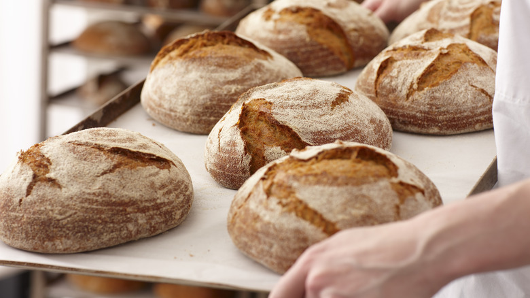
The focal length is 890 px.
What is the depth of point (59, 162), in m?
1.005
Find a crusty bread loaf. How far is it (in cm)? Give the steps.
Pixel: (323, 199)
Opposite edges: (227, 225), (421, 172)
Span in the image = sqrt((421 - 227)^2 + (225 - 172)^2) = 201 px
Real span: about 21.0 cm
Distance = focal length * real span / span in the image = 890 * 21.0 / 201 = 93.0 cm
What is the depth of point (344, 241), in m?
0.816
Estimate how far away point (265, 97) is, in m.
1.150
